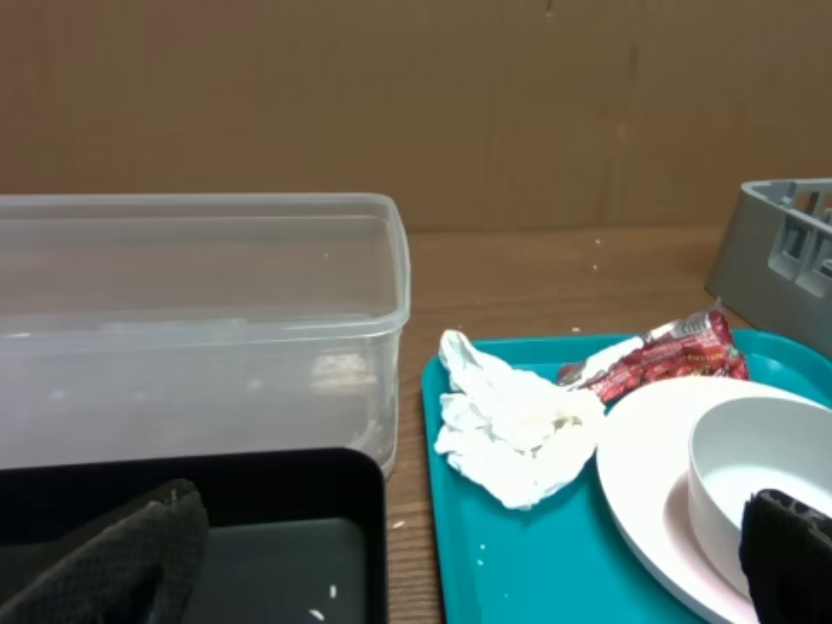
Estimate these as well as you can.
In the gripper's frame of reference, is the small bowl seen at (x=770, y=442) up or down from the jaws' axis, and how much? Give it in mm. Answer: Down 132 mm
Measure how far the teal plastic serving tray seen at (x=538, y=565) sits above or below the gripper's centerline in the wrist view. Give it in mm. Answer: Down 157 mm
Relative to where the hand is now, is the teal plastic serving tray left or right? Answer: Right
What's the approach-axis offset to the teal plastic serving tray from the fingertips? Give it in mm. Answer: 120 mm
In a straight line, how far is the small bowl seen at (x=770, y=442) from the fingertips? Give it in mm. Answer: 279 mm
